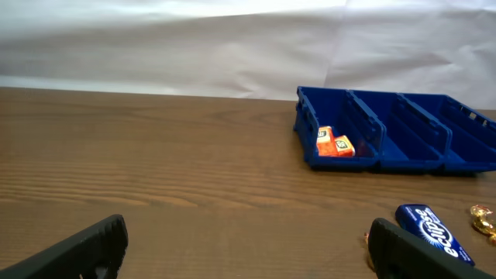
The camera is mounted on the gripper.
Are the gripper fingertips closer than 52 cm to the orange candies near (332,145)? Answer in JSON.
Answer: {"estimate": true}
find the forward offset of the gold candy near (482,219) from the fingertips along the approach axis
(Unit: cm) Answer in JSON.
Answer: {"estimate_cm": 18.2}
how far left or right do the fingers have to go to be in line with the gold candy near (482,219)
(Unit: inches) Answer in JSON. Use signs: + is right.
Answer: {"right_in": 11.3}
